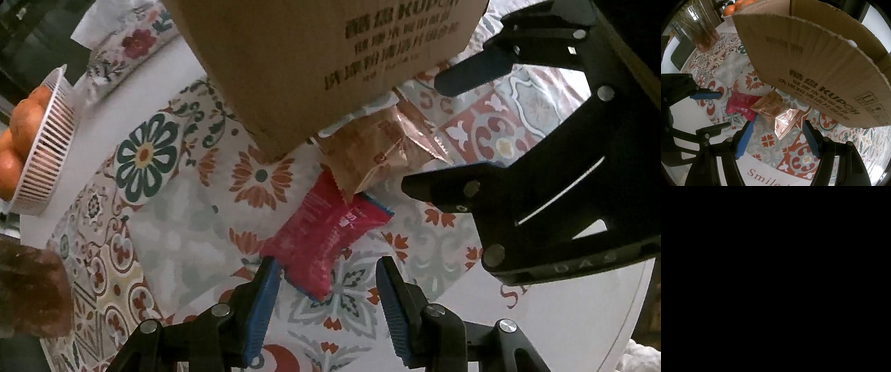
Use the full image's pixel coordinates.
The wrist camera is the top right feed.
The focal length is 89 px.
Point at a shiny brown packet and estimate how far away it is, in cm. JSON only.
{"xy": [787, 123], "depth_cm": 14.2}
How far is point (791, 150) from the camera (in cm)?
15.2
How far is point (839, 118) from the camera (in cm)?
12.8
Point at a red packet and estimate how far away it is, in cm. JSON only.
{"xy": [741, 105], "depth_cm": 15.0}
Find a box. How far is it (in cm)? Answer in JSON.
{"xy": [812, 61], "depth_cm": 6.1}
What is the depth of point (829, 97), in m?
0.09
